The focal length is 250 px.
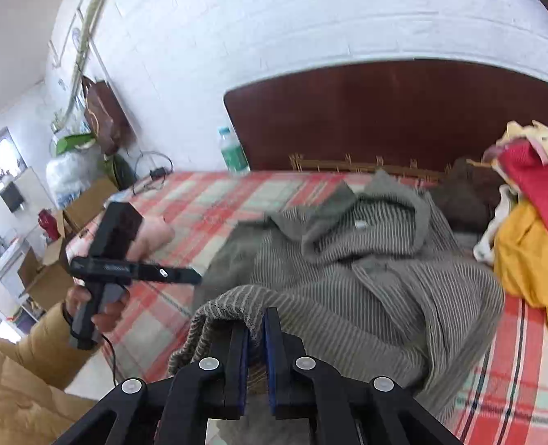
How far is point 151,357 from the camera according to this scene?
34.8 cm

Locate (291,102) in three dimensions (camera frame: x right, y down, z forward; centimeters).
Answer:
(4.7, -30.7, 58.8)

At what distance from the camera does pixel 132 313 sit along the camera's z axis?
0.445 m

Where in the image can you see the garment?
(358,280)

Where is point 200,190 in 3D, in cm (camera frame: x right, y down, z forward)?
(-24.6, -10.9, 81.5)

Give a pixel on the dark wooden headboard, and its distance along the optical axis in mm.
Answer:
[398,118], 455 mm

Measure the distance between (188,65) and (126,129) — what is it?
2.056 feet

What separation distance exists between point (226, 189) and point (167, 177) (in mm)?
466

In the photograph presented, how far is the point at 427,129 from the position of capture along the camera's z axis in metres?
0.431

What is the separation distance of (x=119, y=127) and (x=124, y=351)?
3.644 ft

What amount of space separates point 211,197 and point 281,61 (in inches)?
17.48

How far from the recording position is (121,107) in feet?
3.365

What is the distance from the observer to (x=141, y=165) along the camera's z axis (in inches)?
50.29

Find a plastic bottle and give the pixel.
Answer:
(234,152)

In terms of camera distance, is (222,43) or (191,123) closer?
(222,43)

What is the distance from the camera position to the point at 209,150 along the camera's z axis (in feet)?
2.966

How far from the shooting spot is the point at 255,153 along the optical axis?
77.2 cm

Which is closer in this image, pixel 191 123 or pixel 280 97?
pixel 280 97

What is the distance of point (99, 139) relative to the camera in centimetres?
114.7

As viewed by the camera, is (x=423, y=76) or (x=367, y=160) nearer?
(x=423, y=76)
